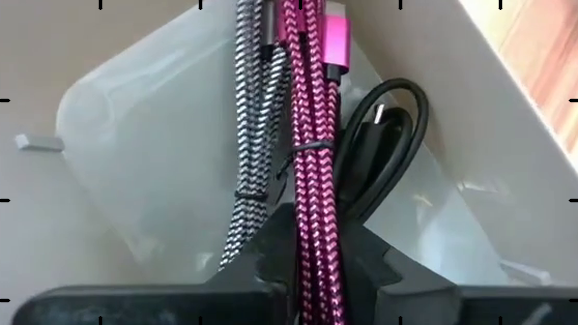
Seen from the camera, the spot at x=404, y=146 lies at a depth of 114 millimetres.
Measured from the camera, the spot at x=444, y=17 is 94 millimetres away.
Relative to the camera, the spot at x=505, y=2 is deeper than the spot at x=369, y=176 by 33 millimetres.
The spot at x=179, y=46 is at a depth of 134 millimetres.
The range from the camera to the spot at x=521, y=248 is 129 millimetres.
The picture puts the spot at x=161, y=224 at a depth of 130 millimetres.
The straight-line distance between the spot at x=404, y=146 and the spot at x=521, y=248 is 65 millimetres.
